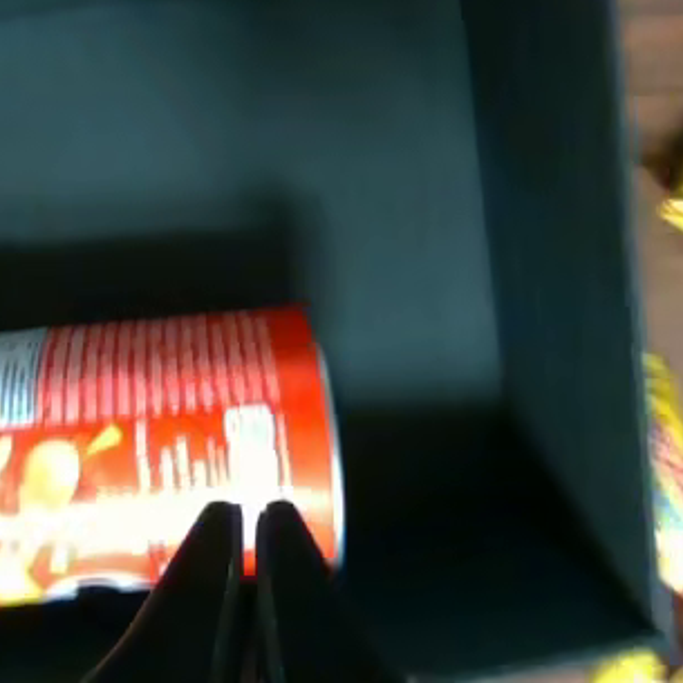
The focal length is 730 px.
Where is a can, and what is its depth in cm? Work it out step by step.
Position in the image: (108, 462)
Opposite edges: (87, 326), (120, 586)
Span in the image = sqrt((120 - 87)^2 + (586 - 326)^2) = 262 px
Actual span ≈ 5.7 cm
Distance = focal length * actual span / span in the image = 730 * 5.7 / 262 = 15.9 cm
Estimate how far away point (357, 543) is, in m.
0.23
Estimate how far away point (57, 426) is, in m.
0.15
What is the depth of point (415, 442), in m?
0.23
